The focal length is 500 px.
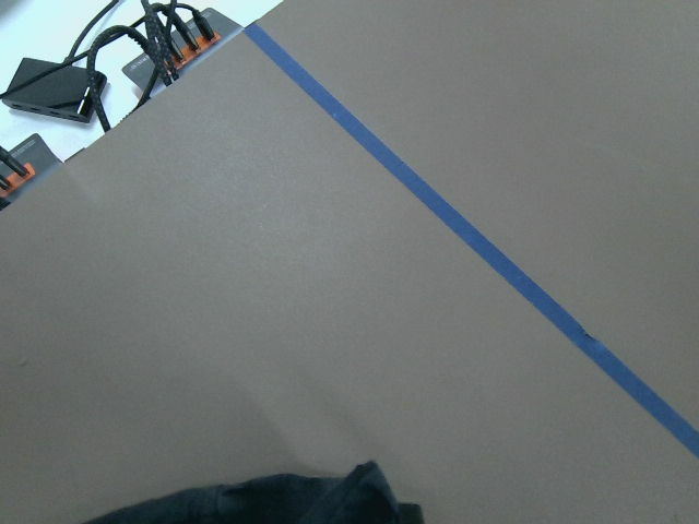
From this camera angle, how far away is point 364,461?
0.24 meters

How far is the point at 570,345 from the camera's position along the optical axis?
25.7cm

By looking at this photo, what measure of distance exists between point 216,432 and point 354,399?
0.07 metres

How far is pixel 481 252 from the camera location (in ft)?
0.89

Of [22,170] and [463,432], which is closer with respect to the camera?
[463,432]

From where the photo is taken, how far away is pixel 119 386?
0.25 metres

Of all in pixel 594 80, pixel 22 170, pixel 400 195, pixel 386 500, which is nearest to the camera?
pixel 386 500

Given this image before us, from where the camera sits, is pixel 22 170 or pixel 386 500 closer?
pixel 386 500

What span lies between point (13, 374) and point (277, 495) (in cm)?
14.5

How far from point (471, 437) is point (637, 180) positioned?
17.2cm

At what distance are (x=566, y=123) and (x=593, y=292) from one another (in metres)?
0.10

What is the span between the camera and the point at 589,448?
24.1 cm

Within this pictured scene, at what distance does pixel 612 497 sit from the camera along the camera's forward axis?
0.768ft

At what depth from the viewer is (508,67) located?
310 millimetres

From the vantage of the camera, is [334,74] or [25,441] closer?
[25,441]

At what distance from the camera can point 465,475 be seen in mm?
237

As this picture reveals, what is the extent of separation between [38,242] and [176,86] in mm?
119

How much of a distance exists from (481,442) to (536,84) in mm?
210

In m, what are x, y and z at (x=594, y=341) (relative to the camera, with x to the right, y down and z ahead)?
(0.124, 0.041, 0.257)

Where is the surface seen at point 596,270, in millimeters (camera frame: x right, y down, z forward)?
(131, 5, 269)

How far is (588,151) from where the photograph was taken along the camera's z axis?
292 mm

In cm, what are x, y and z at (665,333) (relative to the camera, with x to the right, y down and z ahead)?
(16.1, 3.8, 25.8)

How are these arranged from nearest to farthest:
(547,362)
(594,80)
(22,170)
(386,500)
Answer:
(386,500) → (547,362) → (594,80) → (22,170)
